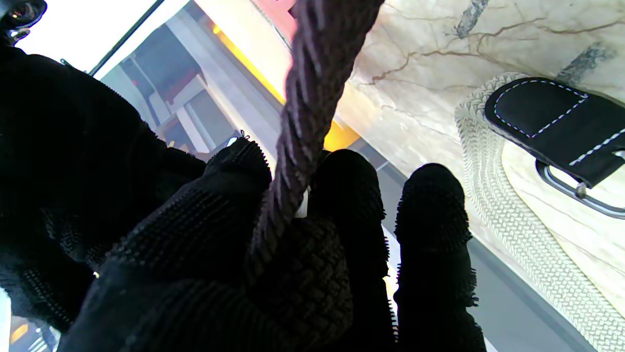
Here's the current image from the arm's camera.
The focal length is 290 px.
How far away does the spot at pixel <494, 53> sit from the point where this was shot (mm)? Format: JSON

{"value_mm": 163}

Looking at this photo, what's the depth of the spot at pixel <562, 259> (mm)? Format: JSON

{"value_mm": 246}

What's the depth of the spot at pixel <450, 93> in this frame (mm)? Format: JSON

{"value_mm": 222}

What's the z-distance of the spot at pixel <418, 114> from the camera (mm)? Format: JSON

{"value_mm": 293}

How far off is the spot at pixel <28, 67> from whoever took this picture (mm)? Format: JSON

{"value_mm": 121}

Say the depth of the spot at pixel <267, 21>. (Unit: mm) Format: JSON

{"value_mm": 355}

Judging from the image, how far is the spot at pixel <418, 114> from the spot at pixel <494, 53> (mm)? Format: JSON

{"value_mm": 129}

